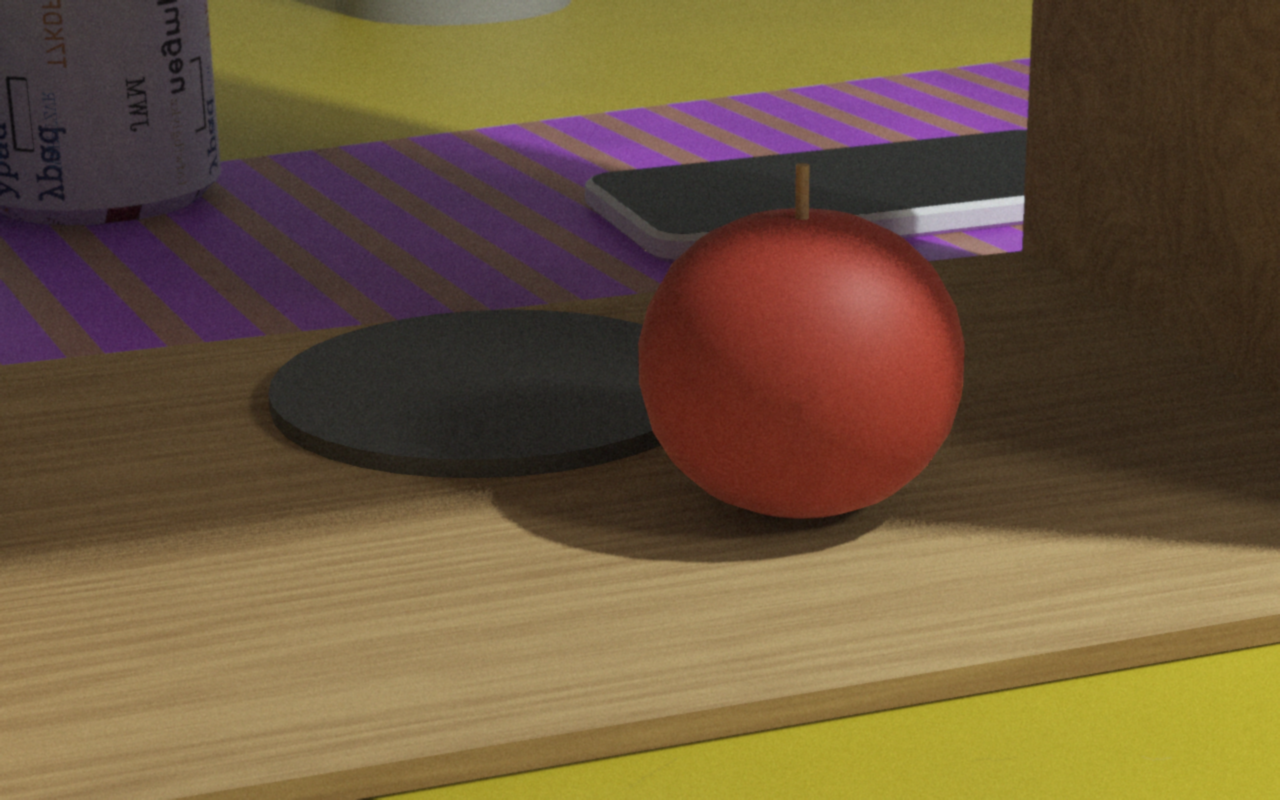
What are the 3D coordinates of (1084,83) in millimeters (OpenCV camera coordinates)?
(108, -77, 572)

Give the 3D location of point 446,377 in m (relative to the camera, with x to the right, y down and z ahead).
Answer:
(-0.043, -0.005, 0.516)

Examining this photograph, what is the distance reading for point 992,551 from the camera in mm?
433

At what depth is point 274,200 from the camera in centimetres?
69.3

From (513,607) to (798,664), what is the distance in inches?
2.13

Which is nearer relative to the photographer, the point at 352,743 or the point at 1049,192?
the point at 352,743

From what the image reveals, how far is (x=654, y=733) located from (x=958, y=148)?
36.7 centimetres

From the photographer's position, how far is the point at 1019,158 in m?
0.69

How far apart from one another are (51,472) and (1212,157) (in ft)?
0.85

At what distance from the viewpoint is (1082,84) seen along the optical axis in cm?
57.3

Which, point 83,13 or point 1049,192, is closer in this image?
point 1049,192

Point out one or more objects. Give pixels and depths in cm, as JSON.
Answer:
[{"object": "phone", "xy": [838, 181], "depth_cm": 67.2}]

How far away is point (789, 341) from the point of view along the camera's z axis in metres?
0.42

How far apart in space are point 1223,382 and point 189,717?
0.25 metres

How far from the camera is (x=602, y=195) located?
2.183 ft

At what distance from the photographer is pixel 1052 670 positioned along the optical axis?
0.40m

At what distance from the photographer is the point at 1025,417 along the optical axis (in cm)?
49.8

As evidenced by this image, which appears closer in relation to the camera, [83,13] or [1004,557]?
[1004,557]
